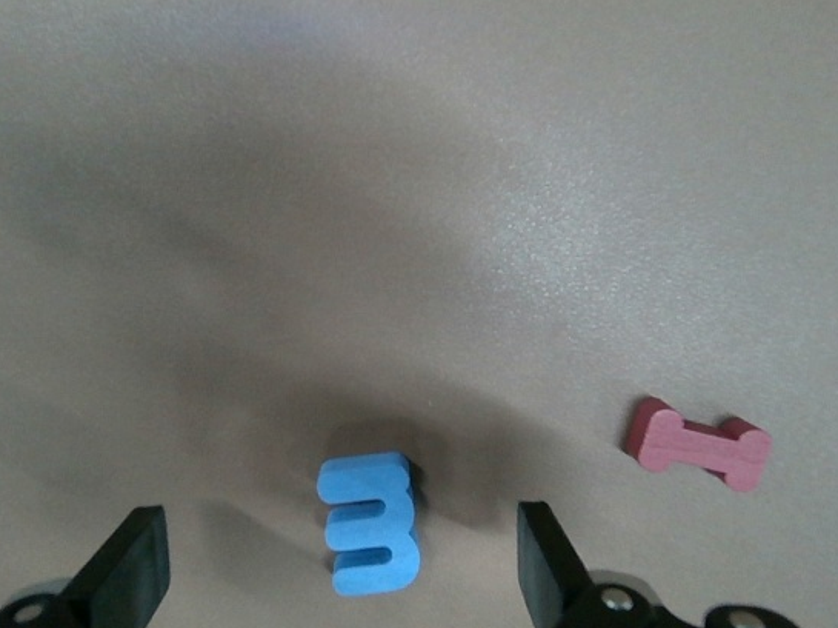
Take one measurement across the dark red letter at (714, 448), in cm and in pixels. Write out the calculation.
Actual span ≈ 3.4 cm
Edges: (627, 427), (764, 461)
Apparent span = √((764 - 627)² + (461 - 427)²) = 141 px
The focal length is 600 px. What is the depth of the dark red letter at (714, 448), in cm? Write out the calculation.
Depth = focal length · actual span / apparent span = 600 · 3.4 / 141 = 14.5 cm
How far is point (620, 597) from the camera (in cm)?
10.3
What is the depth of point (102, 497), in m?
0.159
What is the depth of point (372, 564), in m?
0.155
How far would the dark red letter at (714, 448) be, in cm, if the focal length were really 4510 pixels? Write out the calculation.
Depth = focal length · actual span / apparent span = 4510 · 3.4 / 141 = 108.8 cm
